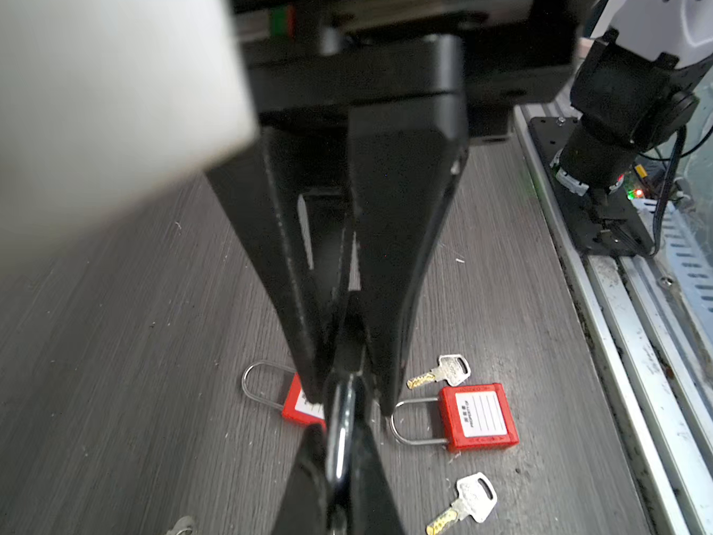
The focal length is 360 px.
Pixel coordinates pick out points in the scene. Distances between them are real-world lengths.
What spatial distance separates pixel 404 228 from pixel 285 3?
0.049 metres

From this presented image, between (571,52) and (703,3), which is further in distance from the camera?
(703,3)

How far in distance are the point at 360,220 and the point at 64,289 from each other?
37.8cm

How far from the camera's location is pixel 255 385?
29.2 cm

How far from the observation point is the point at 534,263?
1.195ft

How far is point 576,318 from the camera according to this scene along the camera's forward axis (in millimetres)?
335

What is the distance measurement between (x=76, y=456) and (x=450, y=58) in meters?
0.340

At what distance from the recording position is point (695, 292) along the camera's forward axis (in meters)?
0.348

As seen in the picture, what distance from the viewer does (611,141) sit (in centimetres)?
35.7

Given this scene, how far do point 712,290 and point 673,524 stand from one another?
0.203 metres

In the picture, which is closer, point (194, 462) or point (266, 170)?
point (266, 170)

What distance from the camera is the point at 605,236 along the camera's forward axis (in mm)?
367

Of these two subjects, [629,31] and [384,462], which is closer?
[384,462]

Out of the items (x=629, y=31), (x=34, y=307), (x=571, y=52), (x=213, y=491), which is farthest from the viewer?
(x=34, y=307)

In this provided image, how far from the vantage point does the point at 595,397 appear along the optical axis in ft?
0.988

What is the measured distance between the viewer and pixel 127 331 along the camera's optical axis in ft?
1.019

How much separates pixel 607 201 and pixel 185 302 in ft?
1.440

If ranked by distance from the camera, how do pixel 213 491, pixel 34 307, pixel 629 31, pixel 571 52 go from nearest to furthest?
1. pixel 571 52
2. pixel 213 491
3. pixel 629 31
4. pixel 34 307

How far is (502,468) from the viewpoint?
0.273 meters

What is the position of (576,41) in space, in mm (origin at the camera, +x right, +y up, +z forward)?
(43, 41, 69)

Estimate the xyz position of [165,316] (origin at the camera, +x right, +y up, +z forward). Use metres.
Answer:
(-0.175, -0.041, 0.320)

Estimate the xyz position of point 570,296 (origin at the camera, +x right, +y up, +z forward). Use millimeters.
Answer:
(197, -24, 347)

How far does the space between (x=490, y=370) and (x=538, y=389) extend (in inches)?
1.47
